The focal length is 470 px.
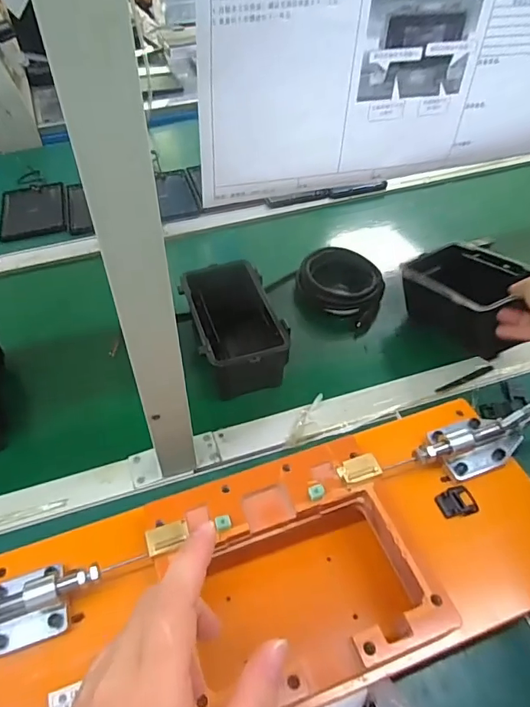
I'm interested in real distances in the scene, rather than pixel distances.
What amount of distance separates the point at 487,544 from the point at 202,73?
408 millimetres

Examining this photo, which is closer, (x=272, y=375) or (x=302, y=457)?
(x=302, y=457)

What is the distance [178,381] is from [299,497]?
14.0cm

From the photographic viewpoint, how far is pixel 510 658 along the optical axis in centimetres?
42.4

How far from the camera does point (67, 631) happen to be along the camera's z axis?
0.347 m

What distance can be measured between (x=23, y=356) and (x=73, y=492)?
10.46 inches

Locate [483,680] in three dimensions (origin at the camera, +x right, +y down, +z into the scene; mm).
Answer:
(182, 275, 416)

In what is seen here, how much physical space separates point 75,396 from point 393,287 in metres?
0.518

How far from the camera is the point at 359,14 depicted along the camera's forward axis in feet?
0.885

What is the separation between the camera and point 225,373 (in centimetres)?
56.3

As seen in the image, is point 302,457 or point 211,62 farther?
point 302,457

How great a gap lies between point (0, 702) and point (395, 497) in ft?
1.104

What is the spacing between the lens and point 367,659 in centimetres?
32.8

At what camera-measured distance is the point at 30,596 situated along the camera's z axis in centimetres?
33.0

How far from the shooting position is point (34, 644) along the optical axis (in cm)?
34.0

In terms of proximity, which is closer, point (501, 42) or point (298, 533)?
point (501, 42)

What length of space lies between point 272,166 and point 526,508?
0.356 meters

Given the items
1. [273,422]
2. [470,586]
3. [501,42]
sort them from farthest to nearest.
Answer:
[273,422]
[470,586]
[501,42]

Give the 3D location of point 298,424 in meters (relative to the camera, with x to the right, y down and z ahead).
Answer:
(0.037, 0.083, 0.557)

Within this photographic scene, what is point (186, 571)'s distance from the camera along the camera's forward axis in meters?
0.219

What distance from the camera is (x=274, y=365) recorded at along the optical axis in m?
0.569

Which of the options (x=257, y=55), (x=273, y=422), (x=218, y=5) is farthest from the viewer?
(x=273, y=422)

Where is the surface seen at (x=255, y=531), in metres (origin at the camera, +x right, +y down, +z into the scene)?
(-0.009, 0.144, 0.386)
